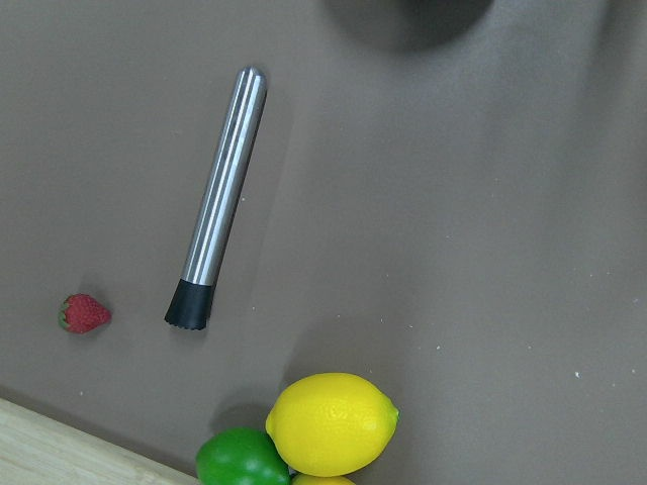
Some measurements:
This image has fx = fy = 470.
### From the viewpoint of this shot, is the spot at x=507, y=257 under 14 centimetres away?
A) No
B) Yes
A)

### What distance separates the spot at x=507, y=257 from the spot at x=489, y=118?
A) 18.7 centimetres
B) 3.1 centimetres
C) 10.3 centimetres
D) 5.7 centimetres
C)

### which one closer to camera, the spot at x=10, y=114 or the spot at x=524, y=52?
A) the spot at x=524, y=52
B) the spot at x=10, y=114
A)

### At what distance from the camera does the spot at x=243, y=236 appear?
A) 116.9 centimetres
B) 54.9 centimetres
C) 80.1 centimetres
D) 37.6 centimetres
D)

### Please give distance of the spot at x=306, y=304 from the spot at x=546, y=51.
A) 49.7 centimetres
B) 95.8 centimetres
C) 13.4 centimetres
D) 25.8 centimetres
D)

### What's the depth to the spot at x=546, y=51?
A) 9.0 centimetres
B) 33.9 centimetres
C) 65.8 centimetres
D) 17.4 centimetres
B)

